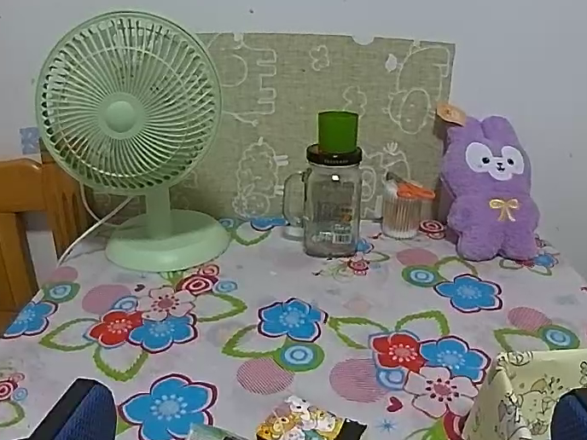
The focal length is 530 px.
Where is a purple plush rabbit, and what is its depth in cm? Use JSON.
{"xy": [490, 188], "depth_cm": 70.7}
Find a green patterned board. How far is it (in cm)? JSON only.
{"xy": [270, 107], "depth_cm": 76.4}
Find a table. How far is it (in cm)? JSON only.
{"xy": [328, 321], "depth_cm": 56.2}
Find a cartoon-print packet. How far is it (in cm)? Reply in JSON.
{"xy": [310, 427], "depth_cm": 38.6}
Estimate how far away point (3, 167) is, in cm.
72.3
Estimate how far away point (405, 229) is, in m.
0.773
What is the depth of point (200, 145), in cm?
58.6
